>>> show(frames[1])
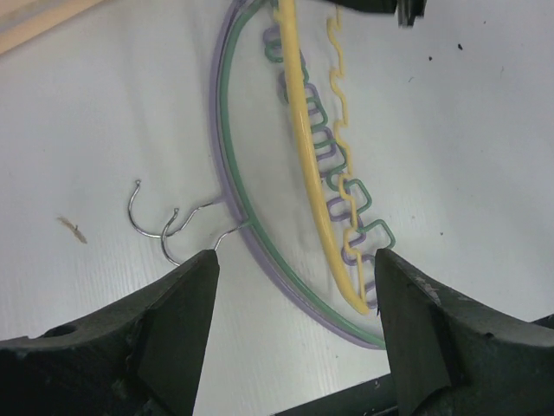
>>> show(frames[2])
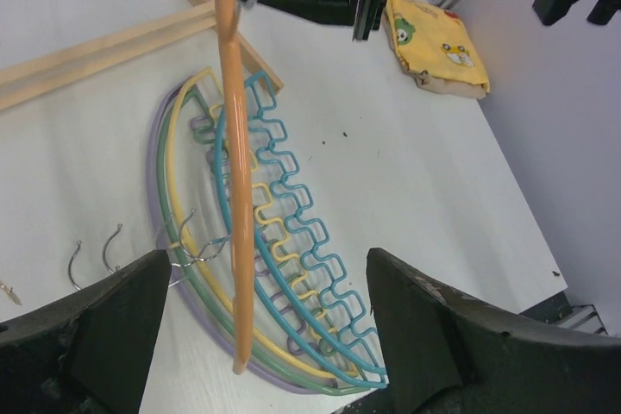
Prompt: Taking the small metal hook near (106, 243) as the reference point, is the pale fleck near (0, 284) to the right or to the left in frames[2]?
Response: left

